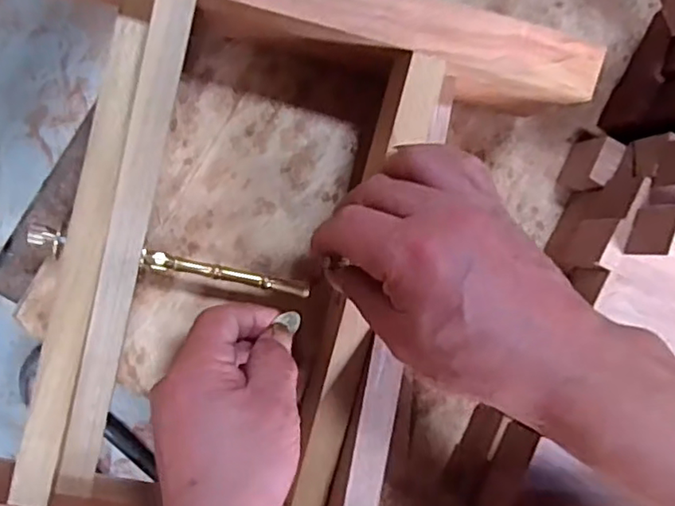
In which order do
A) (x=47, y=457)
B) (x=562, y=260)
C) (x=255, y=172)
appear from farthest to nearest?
(x=562, y=260)
(x=255, y=172)
(x=47, y=457)

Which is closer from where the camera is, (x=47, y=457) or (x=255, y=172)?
(x=47, y=457)

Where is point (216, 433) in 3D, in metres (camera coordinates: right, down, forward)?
(-0.056, 0.083, 0.270)

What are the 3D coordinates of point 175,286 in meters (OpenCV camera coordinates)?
(-0.100, 0.020, 0.358)

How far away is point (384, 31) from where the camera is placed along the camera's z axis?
1.085 feet

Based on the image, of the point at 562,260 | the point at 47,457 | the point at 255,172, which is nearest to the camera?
the point at 47,457

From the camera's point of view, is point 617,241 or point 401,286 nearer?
point 401,286

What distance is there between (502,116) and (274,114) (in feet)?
0.512

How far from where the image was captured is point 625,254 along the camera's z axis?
0.388 meters

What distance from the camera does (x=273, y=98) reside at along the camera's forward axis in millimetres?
376

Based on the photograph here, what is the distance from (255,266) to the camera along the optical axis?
374mm

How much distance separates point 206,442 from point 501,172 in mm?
270

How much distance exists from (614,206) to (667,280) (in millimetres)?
54

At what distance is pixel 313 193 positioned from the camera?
387 millimetres

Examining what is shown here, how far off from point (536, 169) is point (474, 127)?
0.055 meters

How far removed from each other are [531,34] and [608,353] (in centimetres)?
18.4

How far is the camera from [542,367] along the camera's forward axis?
256mm

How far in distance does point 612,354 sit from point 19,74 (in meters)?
1.018

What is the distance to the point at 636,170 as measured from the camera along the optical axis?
40.8 cm

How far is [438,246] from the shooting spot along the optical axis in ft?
0.858

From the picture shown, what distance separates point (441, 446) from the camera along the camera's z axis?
16.43 inches

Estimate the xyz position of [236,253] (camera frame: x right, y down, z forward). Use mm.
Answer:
(-64, 0, 370)

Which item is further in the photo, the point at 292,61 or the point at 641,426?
the point at 292,61
